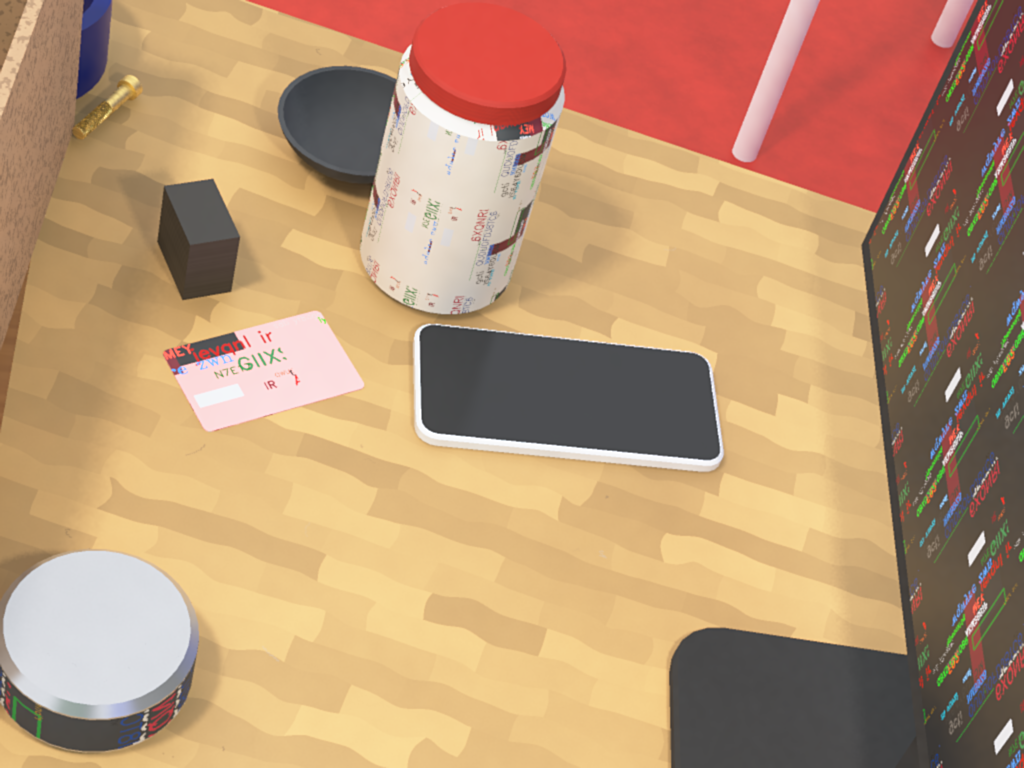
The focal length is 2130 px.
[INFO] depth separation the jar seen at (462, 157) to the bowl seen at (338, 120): 16.2 cm
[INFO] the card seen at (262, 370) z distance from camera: 104.4 cm
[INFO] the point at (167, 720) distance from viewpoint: 89.8 cm
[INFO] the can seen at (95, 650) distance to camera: 88.2 cm
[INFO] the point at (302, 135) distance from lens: 115.1 cm
